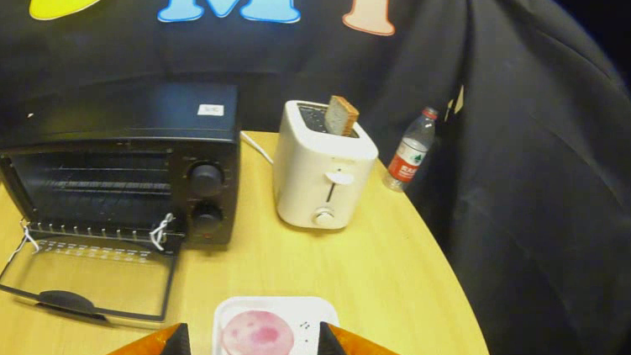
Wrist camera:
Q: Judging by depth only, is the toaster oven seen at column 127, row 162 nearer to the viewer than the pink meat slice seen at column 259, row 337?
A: no
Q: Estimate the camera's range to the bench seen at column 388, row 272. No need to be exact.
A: around 16 inches
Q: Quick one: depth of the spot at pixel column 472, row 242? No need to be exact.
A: around 27 inches
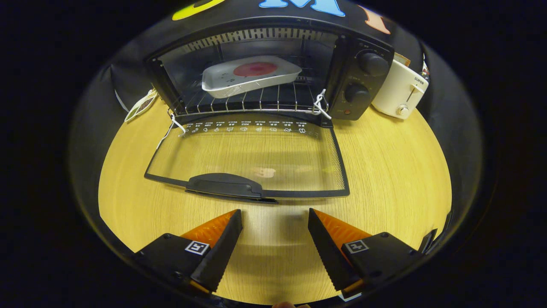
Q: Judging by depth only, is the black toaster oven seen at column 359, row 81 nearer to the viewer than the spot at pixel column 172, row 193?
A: yes
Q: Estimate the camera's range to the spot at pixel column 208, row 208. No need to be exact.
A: around 6 inches
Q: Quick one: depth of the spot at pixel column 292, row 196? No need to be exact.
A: around 5 inches
